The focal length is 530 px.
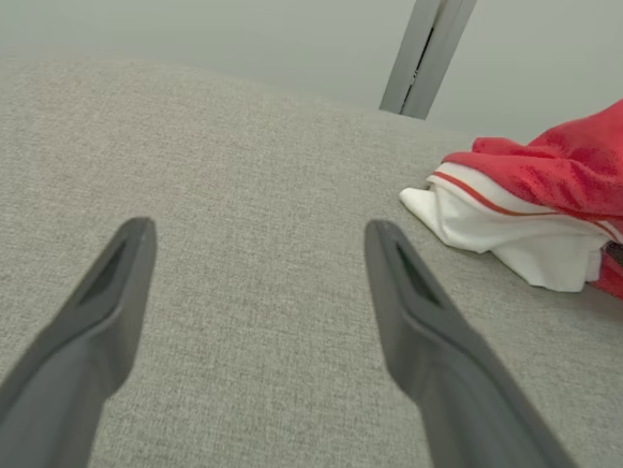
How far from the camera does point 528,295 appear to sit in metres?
0.290

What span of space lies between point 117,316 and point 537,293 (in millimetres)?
260

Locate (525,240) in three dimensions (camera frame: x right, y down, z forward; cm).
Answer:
(11.3, 0.3, 29.5)

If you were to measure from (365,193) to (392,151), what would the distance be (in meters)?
0.074

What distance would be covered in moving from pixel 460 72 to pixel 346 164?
47.8 centimetres

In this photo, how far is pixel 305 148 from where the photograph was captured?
1.181ft

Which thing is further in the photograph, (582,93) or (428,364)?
(582,93)

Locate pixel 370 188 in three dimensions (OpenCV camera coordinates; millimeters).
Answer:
(37, -29, 336)

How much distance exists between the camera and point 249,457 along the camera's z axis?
0.616 feet

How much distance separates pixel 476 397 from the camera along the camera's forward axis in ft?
0.237

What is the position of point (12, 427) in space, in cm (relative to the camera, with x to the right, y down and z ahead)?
(-3.6, 2.4, 6.0)

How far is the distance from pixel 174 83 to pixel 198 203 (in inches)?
6.77

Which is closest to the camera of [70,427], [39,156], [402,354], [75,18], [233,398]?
[70,427]

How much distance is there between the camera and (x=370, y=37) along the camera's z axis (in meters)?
0.727

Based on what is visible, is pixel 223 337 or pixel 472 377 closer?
pixel 472 377

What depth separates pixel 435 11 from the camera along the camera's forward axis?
0.708 m

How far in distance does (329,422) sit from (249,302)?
63mm

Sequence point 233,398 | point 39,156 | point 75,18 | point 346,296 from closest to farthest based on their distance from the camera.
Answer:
point 233,398 → point 346,296 → point 39,156 → point 75,18

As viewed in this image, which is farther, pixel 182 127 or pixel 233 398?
pixel 182 127

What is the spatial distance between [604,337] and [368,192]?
0.471 feet

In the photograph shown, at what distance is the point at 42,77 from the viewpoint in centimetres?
37.1

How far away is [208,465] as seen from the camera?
0.182 m

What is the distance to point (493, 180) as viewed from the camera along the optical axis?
11.15 inches
